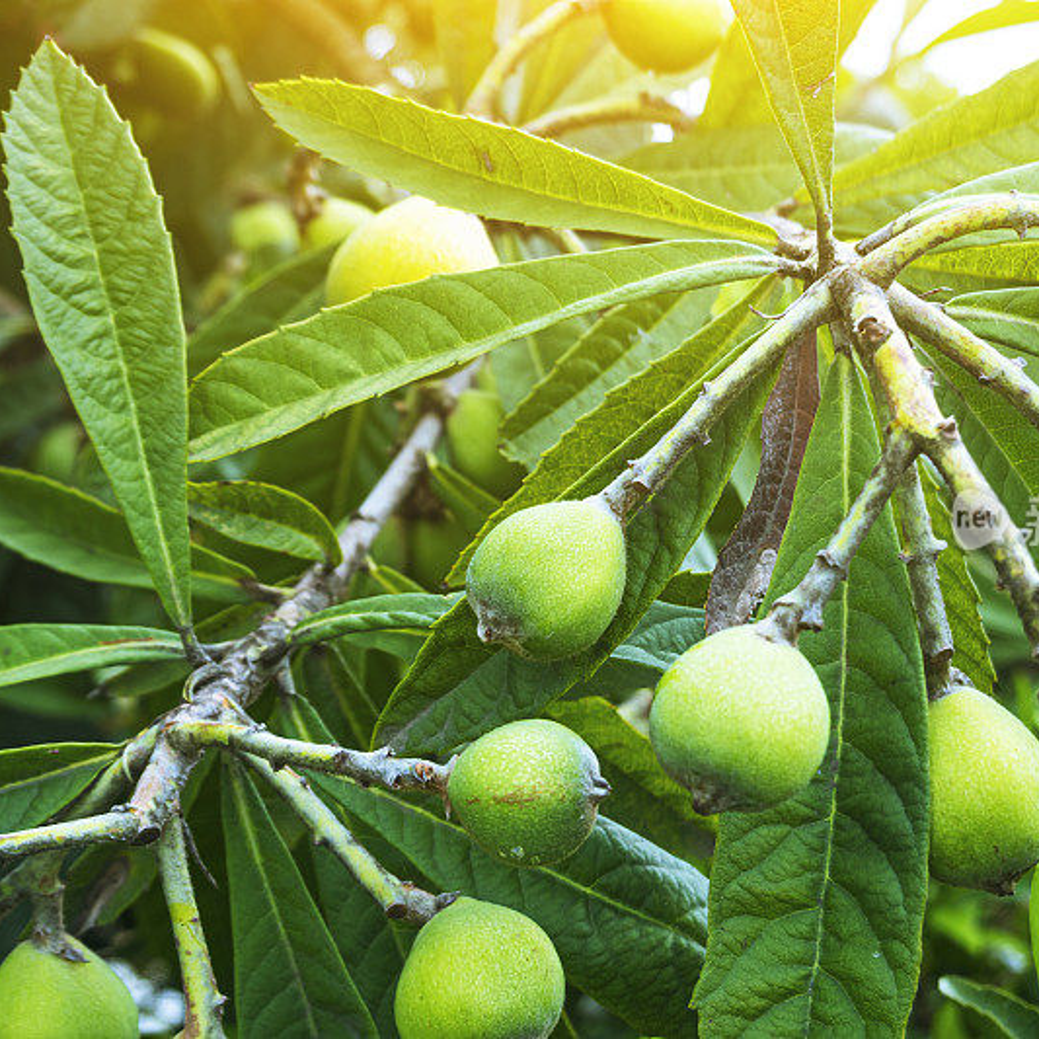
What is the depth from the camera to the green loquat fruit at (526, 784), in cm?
76.7
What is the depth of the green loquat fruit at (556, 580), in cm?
77.4
